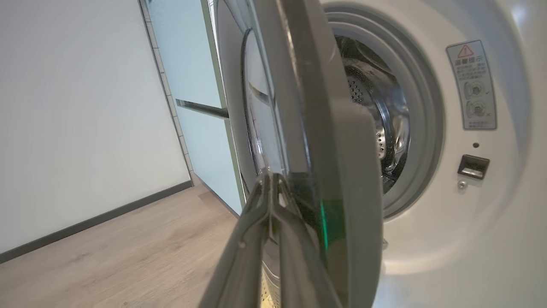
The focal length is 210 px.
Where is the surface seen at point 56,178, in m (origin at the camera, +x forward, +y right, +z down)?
(0.912, -0.977, 0.111)

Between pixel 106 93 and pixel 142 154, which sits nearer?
pixel 106 93

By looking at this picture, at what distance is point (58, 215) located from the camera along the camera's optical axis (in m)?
0.890

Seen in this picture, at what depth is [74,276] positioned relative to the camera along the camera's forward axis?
0.666m

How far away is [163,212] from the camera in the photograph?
958 millimetres

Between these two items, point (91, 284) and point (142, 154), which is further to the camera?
point (142, 154)

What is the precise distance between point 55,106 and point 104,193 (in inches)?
17.15

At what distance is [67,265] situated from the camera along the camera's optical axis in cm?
70.6

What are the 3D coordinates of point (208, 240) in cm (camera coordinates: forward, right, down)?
(78.2, -23.5, 32.4)

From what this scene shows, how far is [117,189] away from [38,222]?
0.316m

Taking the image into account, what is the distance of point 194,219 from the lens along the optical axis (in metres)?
0.896

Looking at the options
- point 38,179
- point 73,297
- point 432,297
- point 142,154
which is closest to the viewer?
point 432,297

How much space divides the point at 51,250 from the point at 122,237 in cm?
26.7

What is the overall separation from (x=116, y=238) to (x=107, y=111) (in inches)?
23.24

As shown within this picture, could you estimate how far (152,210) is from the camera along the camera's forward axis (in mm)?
976

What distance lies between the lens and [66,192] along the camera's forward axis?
3.053ft

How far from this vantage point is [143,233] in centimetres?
83.6

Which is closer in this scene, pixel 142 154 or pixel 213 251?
pixel 213 251

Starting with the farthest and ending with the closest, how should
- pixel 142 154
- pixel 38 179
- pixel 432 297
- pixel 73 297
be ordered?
pixel 142 154 → pixel 38 179 → pixel 73 297 → pixel 432 297

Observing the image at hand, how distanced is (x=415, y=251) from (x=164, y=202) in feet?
3.501

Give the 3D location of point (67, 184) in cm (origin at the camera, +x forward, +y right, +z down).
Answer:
(93.3, -94.1, 14.2)

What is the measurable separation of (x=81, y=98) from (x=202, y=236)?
836 mm

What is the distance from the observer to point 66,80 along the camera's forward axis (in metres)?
0.883
